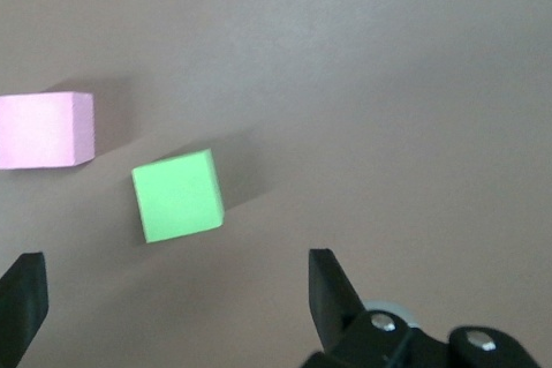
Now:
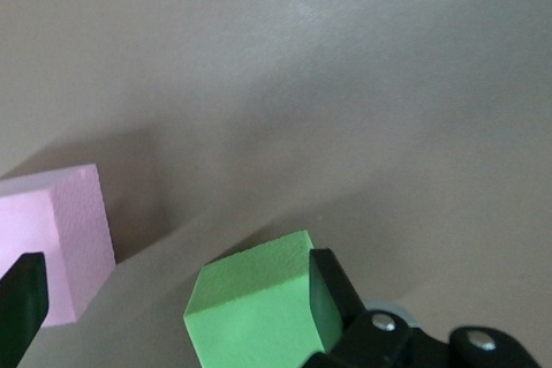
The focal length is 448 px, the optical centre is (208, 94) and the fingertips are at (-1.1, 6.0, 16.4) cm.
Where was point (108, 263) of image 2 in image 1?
[92, 152]
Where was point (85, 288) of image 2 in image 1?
[80, 153]
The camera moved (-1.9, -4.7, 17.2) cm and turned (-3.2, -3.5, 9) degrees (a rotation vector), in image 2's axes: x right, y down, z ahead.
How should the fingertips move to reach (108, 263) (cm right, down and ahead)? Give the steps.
Same point in image 1: (92, 152)
Lens distortion: small
Without the rotation = (92, 152) rotated by (3.2, 3.5, -9) degrees = (130, 141)
Disparity in y = 141 - 263 = -122 px
Pixels from centre = 141 - 94 = 47 px
Depth = (focal length · move down - pixels from centre · move ahead) / disparity = (448 · (-4.7) - 47 · 17.2) / (-122) = (-2105.6 - 808.4) / (-122) = -2914 / (-122) = 23.9 cm
Right of the camera = (x - centre x) · depth / focal length = (108 - 208) · 23.9 / 448 = -5.3 cm
Down from the camera = (y - centre y) · depth / focal length = (263 - 94) · 23.9 / 448 = 9.0 cm
From the fingertips = (right, down, depth) - fingertips = (-5.3, 9.0, 23.9) - (-1.1, 6.0, 16.4) = (-4.2, 3.0, 7.5) cm
Between the fingers? no
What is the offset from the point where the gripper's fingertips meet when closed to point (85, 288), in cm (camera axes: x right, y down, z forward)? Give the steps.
Same point in image 1: (80, 153)
Lens distortion: small
Without the rotation = (80, 153) rotated by (3.2, 3.5, -9) degrees = (118, 144)
Disparity in y = 144 - 288 = -144 px
Pixels from centre = 144 - 94 = 50 px
Depth = (focal length · move down - pixels from centre · move ahead) / disparity = (448 · (-4.7) - 50 · 17.2) / (-144) = (-2105.6 - 860) / (-144) = -2965.6 / (-144) = 20.6 cm
Right of the camera = (x - centre x) · depth / focal length = (85 - 208) · 20.6 / 448 = -5.7 cm
Down from the camera = (y - centre y) · depth / focal length = (288 - 94) · 20.6 / 448 = 8.9 cm
From the fingertips = (right, down, depth) - fingertips = (-5.7, 8.9, 20.6) - (-1.1, 6.0, 16.4) = (-4.6, 2.9, 4.2) cm
Between the fingers? no
